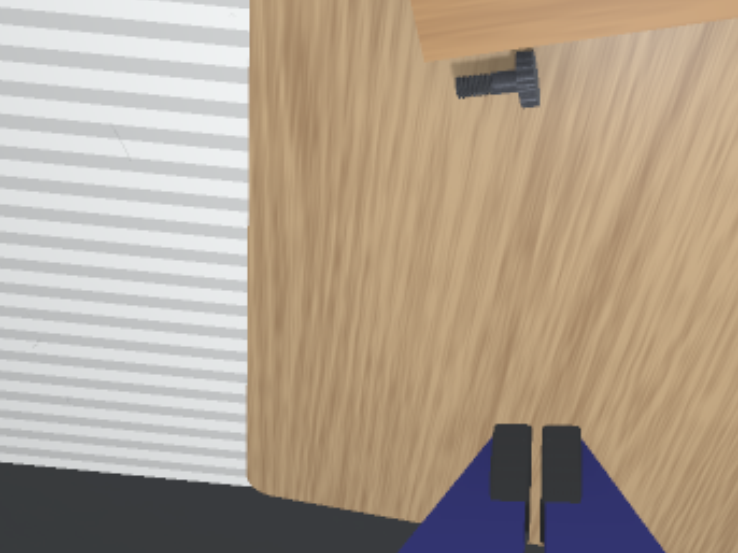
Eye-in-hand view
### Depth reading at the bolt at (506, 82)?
Approximately 328mm

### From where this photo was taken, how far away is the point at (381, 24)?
Approximately 344mm

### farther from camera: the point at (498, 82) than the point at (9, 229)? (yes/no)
No

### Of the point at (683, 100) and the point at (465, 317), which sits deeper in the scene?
The point at (465, 317)

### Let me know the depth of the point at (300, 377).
Approximately 477mm

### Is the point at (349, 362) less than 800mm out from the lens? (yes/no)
Yes

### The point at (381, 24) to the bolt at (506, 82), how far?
Approximately 62mm

